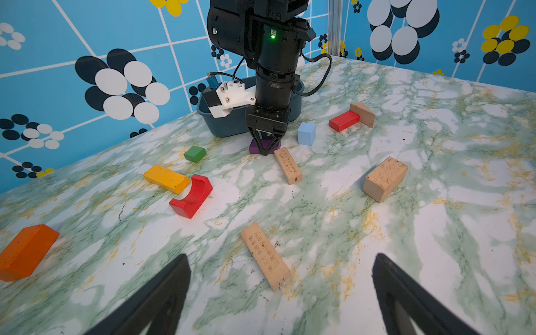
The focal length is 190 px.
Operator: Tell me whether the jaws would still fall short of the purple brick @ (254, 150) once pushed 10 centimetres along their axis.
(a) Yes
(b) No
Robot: a
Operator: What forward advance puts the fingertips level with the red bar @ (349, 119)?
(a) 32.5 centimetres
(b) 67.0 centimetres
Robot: a
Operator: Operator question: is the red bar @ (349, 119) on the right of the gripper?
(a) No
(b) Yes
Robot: b
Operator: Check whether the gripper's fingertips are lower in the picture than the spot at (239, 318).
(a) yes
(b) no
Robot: b
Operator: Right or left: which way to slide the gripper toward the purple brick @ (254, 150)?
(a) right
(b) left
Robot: b
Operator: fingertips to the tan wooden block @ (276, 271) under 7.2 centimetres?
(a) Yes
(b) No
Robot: b
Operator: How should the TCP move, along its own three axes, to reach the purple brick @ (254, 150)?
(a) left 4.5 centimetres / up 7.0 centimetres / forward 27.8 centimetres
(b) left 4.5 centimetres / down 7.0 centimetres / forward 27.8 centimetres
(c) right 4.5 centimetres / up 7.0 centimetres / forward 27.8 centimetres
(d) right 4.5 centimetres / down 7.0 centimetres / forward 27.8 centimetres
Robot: b
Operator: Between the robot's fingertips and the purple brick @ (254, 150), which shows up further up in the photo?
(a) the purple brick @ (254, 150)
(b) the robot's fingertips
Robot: a
